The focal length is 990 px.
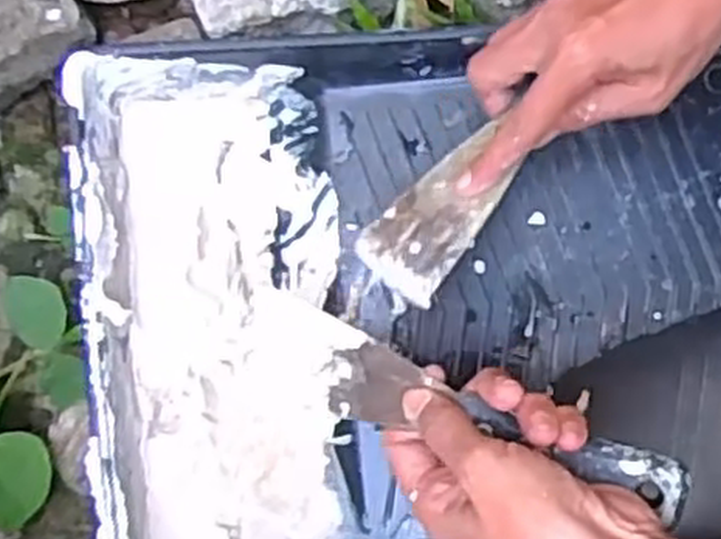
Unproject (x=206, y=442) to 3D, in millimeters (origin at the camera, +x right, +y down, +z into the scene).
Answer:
(-77, 89, 527)

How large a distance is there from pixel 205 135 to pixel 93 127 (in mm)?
80

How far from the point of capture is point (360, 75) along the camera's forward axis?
0.52 meters

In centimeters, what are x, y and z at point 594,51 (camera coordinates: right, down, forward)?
(10.0, -9.3, 41.3)

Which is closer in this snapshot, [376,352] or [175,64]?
[376,352]

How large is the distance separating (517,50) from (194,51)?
15.9 cm

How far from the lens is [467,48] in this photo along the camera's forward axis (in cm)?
49.8

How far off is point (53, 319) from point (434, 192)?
214mm

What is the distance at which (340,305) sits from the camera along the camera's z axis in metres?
0.53

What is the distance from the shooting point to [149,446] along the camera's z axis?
0.52 m

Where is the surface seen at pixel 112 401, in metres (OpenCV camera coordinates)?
(-0.113, 0.061, 0.479)

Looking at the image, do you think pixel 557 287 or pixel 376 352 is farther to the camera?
pixel 557 287

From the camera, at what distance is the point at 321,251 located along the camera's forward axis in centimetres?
53.2

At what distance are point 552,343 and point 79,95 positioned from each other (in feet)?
0.86

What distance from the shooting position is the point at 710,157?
51.4cm

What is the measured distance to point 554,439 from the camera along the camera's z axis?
38.0 cm

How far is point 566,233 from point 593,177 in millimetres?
33

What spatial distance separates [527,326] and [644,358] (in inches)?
2.55

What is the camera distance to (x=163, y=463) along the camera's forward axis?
521mm

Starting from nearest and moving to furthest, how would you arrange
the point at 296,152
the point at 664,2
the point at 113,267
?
1. the point at 664,2
2. the point at 113,267
3. the point at 296,152

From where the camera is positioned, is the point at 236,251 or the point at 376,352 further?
the point at 236,251

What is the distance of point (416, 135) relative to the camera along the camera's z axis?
527 mm

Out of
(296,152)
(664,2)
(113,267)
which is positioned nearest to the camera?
(664,2)
